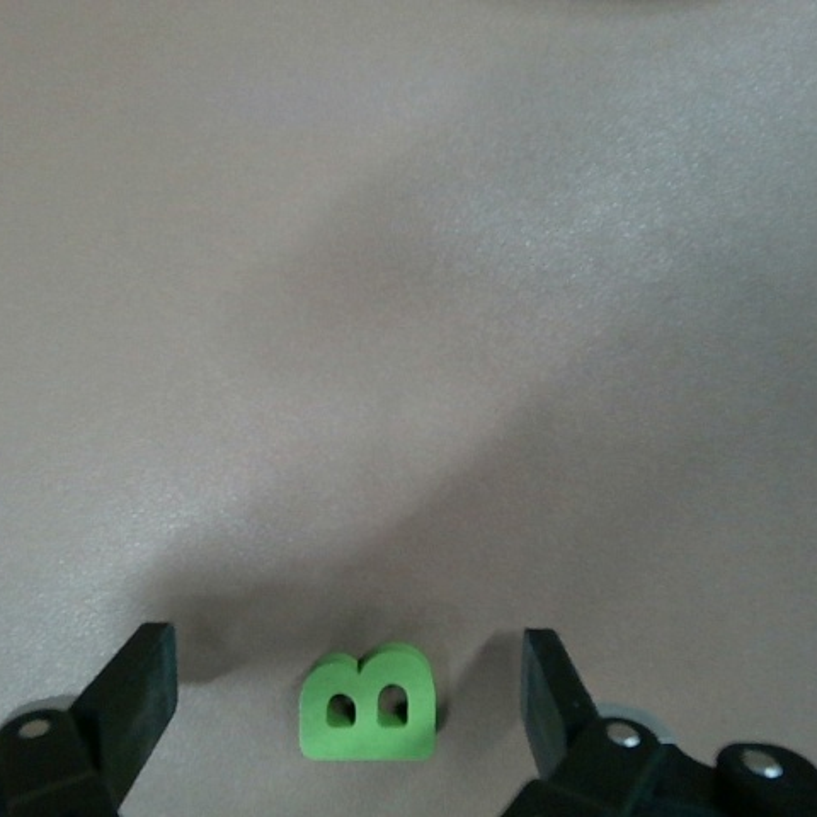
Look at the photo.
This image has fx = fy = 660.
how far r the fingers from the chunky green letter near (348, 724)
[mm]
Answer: 16
